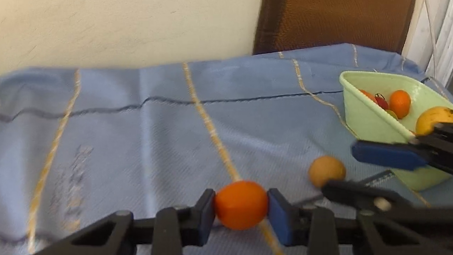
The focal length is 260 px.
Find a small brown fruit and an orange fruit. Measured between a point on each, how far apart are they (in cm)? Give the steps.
Small brown fruit: at (326, 170), depth ≈ 19.1 cm
Orange fruit: at (241, 204), depth ≈ 13.5 cm
Difference across the image ≈ 6.4 cm
Depth difference = 19.1 − 13.5 = 5.6 cm
Straight-line distance = √(difference across the image² + depth difference²) = √(6.4² + 5.6²) = 8.5 cm
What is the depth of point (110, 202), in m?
0.160
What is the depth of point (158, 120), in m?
0.242
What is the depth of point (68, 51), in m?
0.289
